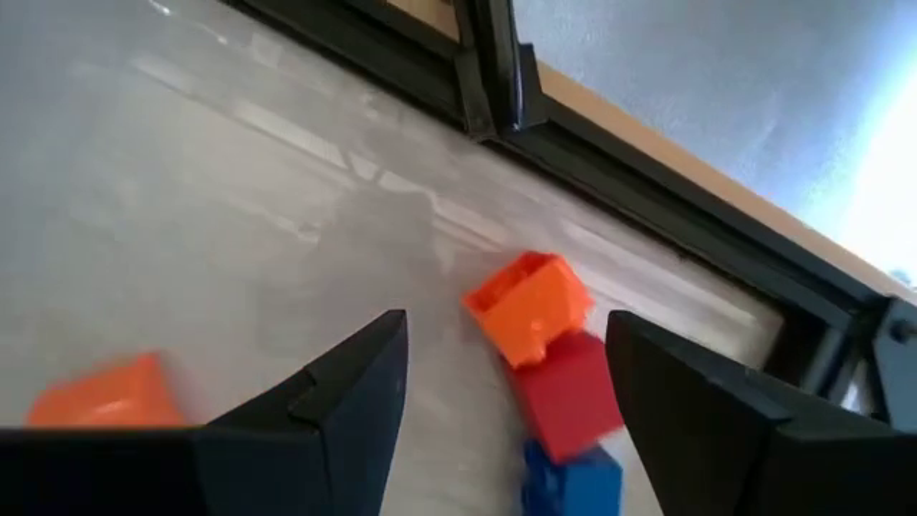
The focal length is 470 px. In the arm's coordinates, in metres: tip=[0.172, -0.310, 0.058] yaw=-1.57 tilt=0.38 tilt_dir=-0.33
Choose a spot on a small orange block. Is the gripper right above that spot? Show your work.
Small orange block: at (530, 303)
Where the gripper would land: (481, 320)
Gap right in the picture: about 0.015 m
Gap up in the picture: about 0.005 m
Picture right, in the arm's axes = (cos(yaw), sin(yaw)) = (cos(-1.57), sin(-1.57)) = (0.001, -1.000)
Picture up, in the arm's axes = (-sin(yaw), cos(yaw)) = (1.000, 0.001)
Move = gap right * picture right + gap up * picture up = 0.015 * (0.001, -1.000) + 0.005 * (1.000, 0.001) = (0.005, -0.015) m
New position = tip + move = (0.172, -0.310) + (0.005, -0.015) = (0.177, -0.325) m
Distance to move = sqrt(0.005^2 + (-0.015)^2) = 0.016 m
Lined up (within 0.02 m)? 0.016 < 0.02, so yes
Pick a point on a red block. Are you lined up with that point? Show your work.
Red block: at (565, 392)
Where the gripper would land: (481, 320)
Gap right in the picture: about 0.027 m
Gap up in the picture: about -0.023 m
Picture right, in the arm's axes = (cos(yaw), sin(yaw)) = (cos(-1.57), sin(-1.57)) = (0.001, -1.000)
Picture up, in the arm's axes = (-sin(yaw), cos(yaw)) = (1.000, 0.001)
Move = gap right * picture right + gap up * picture up = 0.027 * (0.001, -1.000) + (-0.023) * (1.000, 0.001) = (-0.023, -0.027) m
New position = tip + move = (0.172, -0.310) + (-0.023, -0.027) = (0.149, -0.337) m
Distance to move = sqrt((-0.023)^2 + (-0.027)^2) = 0.035 m
Lined up (within 0.02 m)? 0.035 >= 0.02, so no
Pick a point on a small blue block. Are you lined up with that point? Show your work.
Small blue block: at (570, 489)
Where the gripper would land: (481, 320)
Gap right in the picture: about 0.029 m
Gap up in the picture: about -0.053 m
Picture right, in the arm's axes = (cos(yaw), sin(yaw)) = (cos(-1.57), sin(-1.57)) = (0.001, -1.000)
Picture up, in the arm's axes = (-sin(yaw), cos(yaw)) = (1.000, 0.001)
Move = gap right * picture right + gap up * picture up = 0.029 * (0.001, -1.000) + (-0.053) * (1.000, 0.001) = (-0.053, -0.029) m
New position = tip + move = (0.172, -0.310) + (-0.053, -0.029) = (0.119, -0.339) m
Distance to move = sqrt((-0.053)^2 + (-0.029)^2) = 0.060 m
Lined up (within 0.02 m)? 0.060 >= 0.02, so no
